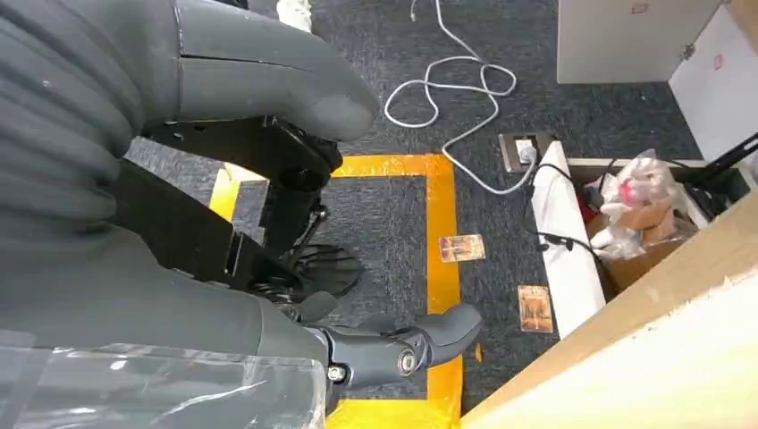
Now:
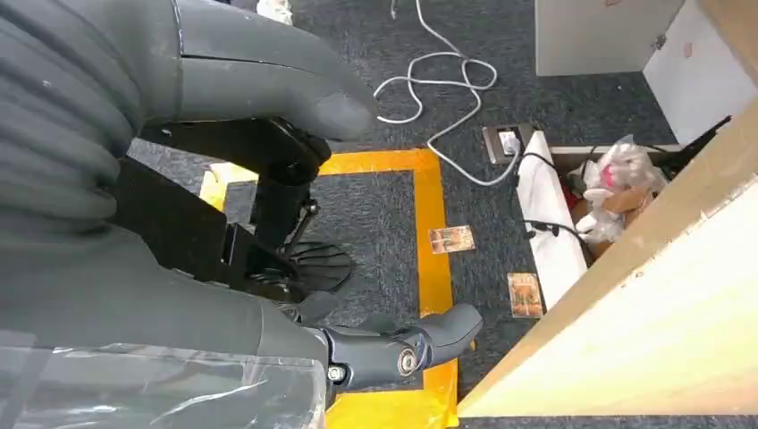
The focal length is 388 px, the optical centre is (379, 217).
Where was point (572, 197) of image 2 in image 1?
[588, 211]
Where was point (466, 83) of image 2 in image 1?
[483, 88]
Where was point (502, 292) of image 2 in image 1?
[512, 304]
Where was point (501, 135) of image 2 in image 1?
[518, 143]
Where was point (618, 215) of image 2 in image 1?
[635, 232]
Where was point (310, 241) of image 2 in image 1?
[319, 244]
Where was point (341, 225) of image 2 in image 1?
[352, 229]
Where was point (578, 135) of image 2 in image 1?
[598, 145]
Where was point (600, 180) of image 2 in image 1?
[618, 195]
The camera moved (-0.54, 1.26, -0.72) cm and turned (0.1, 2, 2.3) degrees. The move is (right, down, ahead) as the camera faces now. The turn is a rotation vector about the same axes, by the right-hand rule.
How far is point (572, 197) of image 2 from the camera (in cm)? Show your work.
Match in image 1: (588, 211)
Lens distortion: small
Without the rotation = (588, 211) rotated by (-0.1, -2, -2.3) degrees = (570, 204)
Parallax in y = 204 - 197 = 7 px, too small to triangulate
Estimated depth ≈ 77.9 cm
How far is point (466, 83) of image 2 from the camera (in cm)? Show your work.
Match in image 1: (483, 88)
Lens distortion: small
Without the rotation = (483, 88) rotated by (-0.1, -2, -2.3) degrees = (463, 86)
Parallax in x = 463 - 466 = -3 px, too small to triangulate
Estimated depth ≈ 110.6 cm
